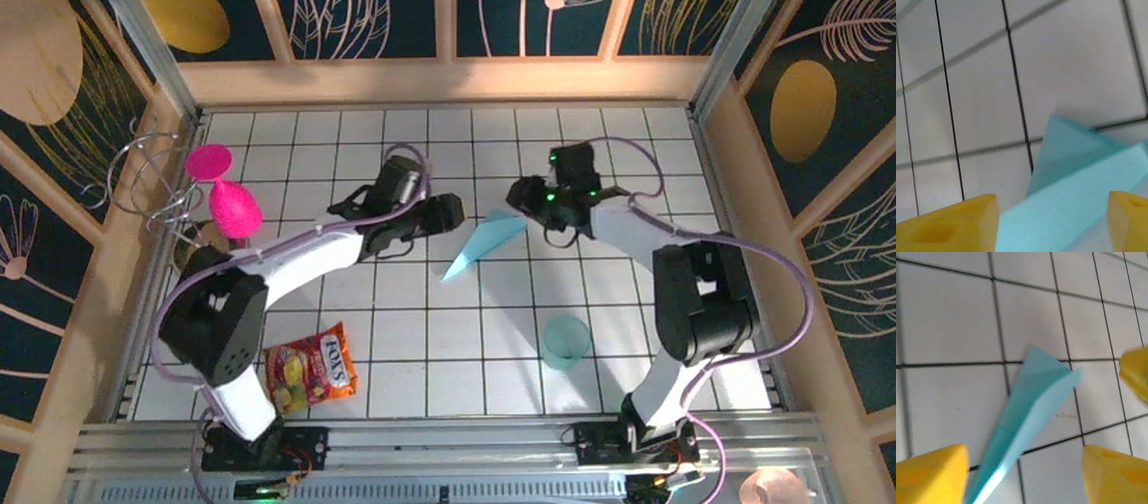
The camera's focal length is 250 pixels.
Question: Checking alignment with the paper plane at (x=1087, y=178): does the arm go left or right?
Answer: right

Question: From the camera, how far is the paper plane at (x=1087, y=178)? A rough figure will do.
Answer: 16 cm

